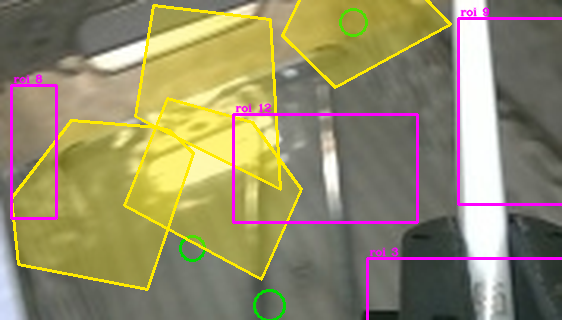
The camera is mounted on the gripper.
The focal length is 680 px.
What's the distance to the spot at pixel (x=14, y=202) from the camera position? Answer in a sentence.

That's 23 centimetres.

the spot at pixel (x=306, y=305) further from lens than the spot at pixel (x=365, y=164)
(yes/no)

no

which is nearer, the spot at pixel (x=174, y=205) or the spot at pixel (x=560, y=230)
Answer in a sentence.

That's the spot at pixel (x=560, y=230).

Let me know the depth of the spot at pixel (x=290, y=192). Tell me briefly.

Roughly 30 centimetres from the viewpoint.

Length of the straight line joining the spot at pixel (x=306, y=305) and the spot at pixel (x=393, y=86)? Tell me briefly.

Close to 11 centimetres.

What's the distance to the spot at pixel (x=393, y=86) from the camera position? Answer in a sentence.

It's about 31 centimetres away.

